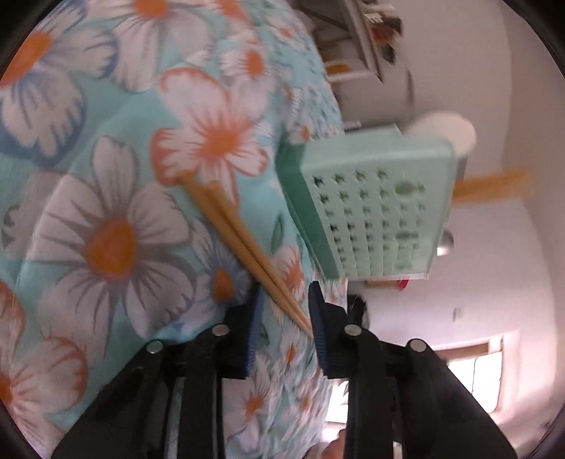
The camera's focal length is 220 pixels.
What distance separates the chopsticks at (x=235, y=233) from the point at (x=403, y=127) in meters? Digits only. -> 0.156
Need to know if the chopsticks at (x=235, y=233) is further from the camera than the point at (x=364, y=276). Yes or no? -> No
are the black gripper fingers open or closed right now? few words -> open, with a gap
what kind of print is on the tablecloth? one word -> Floral
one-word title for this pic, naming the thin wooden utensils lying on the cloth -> Chopsticks
